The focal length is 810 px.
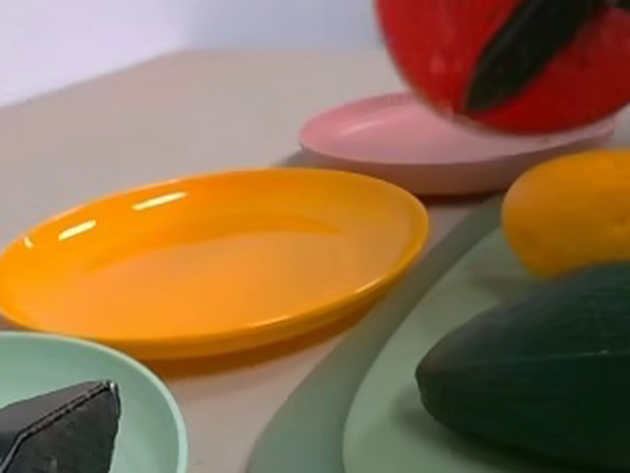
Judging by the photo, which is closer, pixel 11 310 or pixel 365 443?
pixel 365 443

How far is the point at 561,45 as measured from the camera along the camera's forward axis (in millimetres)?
357

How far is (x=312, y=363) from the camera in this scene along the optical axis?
28.5 centimetres

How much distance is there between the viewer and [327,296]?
327 mm

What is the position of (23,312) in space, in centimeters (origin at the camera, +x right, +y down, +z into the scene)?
(-12.0, 3.2, 33.0)

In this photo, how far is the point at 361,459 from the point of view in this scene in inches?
8.90

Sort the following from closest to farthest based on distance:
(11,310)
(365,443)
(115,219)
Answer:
(365,443) → (11,310) → (115,219)

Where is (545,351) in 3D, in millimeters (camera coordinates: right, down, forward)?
(59, 30, 203)

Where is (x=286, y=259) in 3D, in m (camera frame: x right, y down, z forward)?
(-0.013, 0.012, 0.372)

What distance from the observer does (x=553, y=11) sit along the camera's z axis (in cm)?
34.7

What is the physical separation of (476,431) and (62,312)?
19.7cm

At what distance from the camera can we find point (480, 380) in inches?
8.36

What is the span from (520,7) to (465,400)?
0.20 m

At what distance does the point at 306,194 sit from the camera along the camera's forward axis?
429 mm

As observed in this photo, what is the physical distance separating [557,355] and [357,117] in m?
0.38

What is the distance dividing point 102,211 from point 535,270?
9.02 inches

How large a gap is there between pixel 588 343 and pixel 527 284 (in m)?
0.12

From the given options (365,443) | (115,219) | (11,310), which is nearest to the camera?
(365,443)

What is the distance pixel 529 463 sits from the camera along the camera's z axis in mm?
213

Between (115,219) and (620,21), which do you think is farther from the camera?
(115,219)

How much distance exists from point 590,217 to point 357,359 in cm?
9.3

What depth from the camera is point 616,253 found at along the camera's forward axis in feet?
0.89
